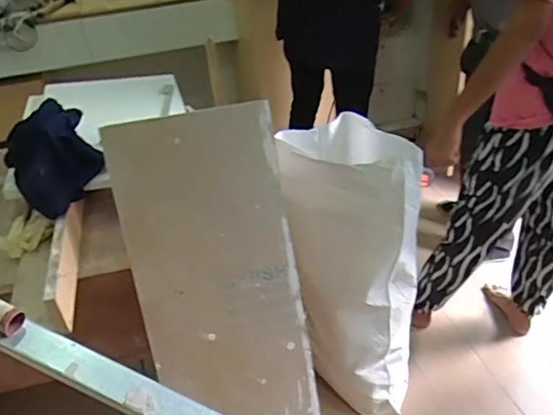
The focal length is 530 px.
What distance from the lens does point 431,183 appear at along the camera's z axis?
8.143 feet

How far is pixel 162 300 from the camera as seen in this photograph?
42.42 inches

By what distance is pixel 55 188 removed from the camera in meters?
1.03

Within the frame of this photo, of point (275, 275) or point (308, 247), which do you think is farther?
point (308, 247)

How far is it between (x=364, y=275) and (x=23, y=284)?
825 millimetres

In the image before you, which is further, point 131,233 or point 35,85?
point 35,85

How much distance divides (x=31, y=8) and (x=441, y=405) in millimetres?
2319

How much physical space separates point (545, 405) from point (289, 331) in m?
0.98

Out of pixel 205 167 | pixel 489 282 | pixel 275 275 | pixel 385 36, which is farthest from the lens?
pixel 385 36

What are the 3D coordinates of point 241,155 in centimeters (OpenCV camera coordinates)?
(-6.8, -9.9, 101.3)

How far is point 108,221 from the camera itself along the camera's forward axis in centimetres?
115.5

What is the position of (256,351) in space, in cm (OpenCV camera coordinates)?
(-4.4, 31.8, 115.0)

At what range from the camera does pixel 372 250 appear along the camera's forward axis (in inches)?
54.13

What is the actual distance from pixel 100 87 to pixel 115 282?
626 millimetres

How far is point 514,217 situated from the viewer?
156.8 cm

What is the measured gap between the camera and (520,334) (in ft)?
5.96

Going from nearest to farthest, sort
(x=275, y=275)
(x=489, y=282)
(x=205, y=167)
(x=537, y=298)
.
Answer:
(x=205, y=167) < (x=275, y=275) < (x=537, y=298) < (x=489, y=282)

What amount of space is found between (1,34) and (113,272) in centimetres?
181.4

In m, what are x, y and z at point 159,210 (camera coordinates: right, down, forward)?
(-0.220, 0.007, 0.999)

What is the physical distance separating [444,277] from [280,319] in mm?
790

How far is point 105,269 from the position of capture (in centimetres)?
105.2

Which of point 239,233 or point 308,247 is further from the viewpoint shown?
point 308,247

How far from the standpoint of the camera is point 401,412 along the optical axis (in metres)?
1.57
